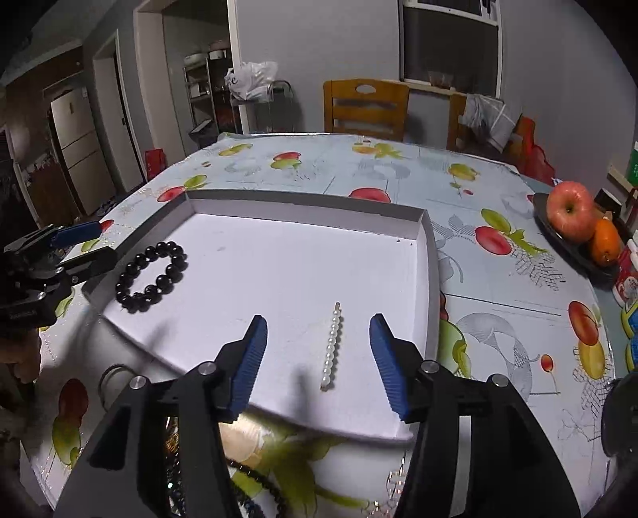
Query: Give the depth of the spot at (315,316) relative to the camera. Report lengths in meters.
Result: 0.177 m
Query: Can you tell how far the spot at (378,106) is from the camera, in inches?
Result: 39.1 in
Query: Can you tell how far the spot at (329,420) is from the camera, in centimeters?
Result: 12.1 cm
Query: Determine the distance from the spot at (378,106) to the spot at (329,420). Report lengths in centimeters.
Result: 124.9 cm
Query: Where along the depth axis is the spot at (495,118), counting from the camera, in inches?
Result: 27.6 in
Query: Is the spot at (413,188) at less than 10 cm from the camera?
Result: no
